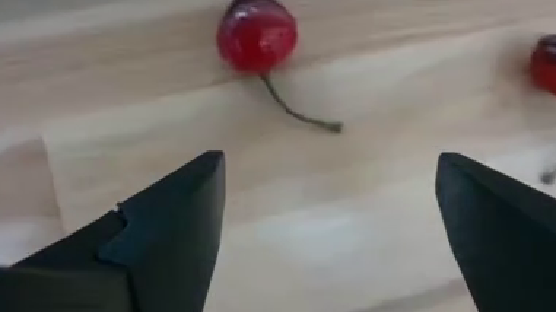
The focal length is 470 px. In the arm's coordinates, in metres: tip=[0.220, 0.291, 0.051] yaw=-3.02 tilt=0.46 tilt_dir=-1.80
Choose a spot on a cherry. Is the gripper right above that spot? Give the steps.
Cherry: at (256, 37)
Where the gripper would land: (298, 160)
Offset right in the image ~ -0.016 m
Offset up in the image ~ 0.035 m
Image right, in the arm's axes = (cos(yaw), sin(yaw)) = (cos(-3.02), sin(-3.02)) = (-0.993, -0.121)
Image up, in the arm's axes = (-sin(yaw), cos(yaw)) = (0.121, -0.993)
Move = offset right * image right + offset up * image up = -0.016 * (-0.993, -0.121) + 0.035 * (0.121, -0.993) = (0.020, -0.033) m
New position = tip + move = (0.220, 0.291) + (0.020, -0.033) = (0.240, 0.258) m
Distance to move = sqrt(0.020**2 + (-0.033)**2) = 0.039 m
Lined up (within 0.02 m)? 0.039 >= 0.02, so no
